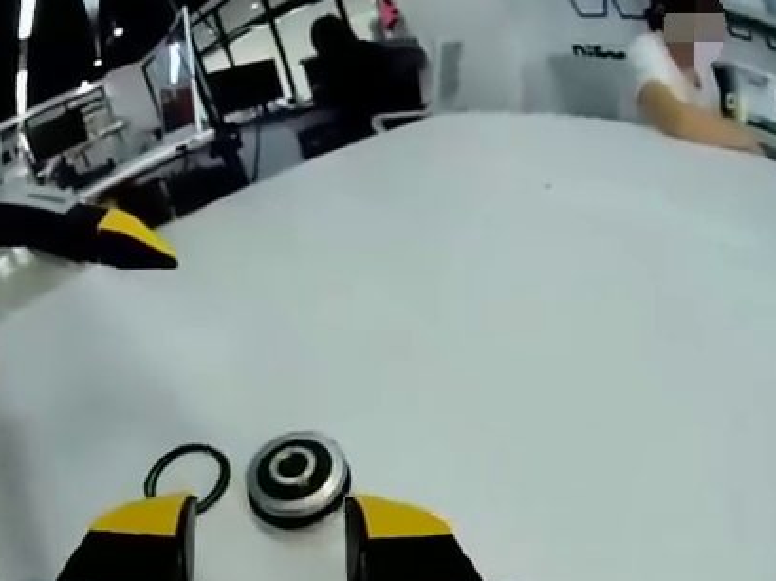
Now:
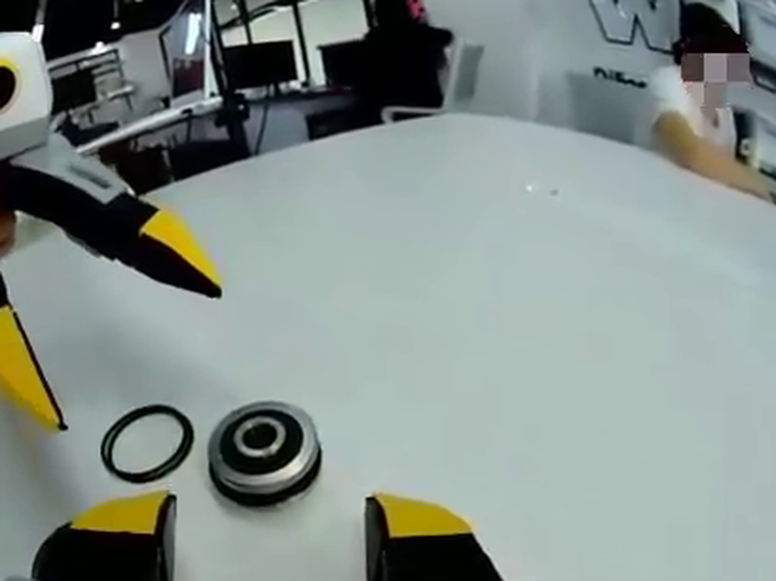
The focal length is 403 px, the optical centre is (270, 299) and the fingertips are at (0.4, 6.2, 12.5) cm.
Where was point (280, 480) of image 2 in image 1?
[312, 504]
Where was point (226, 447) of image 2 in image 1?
[262, 477]
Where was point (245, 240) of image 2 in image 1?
[249, 264]
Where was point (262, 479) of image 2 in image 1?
[297, 504]
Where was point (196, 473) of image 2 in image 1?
[236, 503]
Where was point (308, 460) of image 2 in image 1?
[338, 482]
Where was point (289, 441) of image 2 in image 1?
[319, 467]
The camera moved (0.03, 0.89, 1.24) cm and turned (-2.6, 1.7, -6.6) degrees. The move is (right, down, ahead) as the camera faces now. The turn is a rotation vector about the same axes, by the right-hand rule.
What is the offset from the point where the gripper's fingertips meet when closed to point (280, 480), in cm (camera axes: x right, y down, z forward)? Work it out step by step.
Match in image 1: (312, 504)
Lens distortion: too large to triangulate
Depth by eye ≈ 13.0 cm
Right of the camera ≈ 0.3 cm
Down from the camera ≈ 6.3 cm
Offset = (right, down, depth) − fingertips = (0.3, 6.3, 13.0) − (0.4, 6.2, 12.5) = (-0.1, 0.1, 0.5) cm
If I closed now, would that point be between the fingertips? yes
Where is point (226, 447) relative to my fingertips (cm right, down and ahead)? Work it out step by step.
Match in image 1: (262, 477)
Lens distortion: small
Corrected for the turn = (262, 477) rotated by (2.6, -1.7, 6.6) degrees = (231, 453)
Shift in y = 453 − 447 = 6 px, too small to triangulate
Depth by eye ≈ 14.4 cm
Right of the camera ≈ -1.6 cm
Down from the camera ≈ 5.6 cm
Offset = (right, down, depth) − fingertips = (-1.6, 5.6, 14.4) − (0.4, 6.2, 12.5) = (-2.0, -0.6, 1.9) cm
If I closed now, would that point be between the fingertips? no
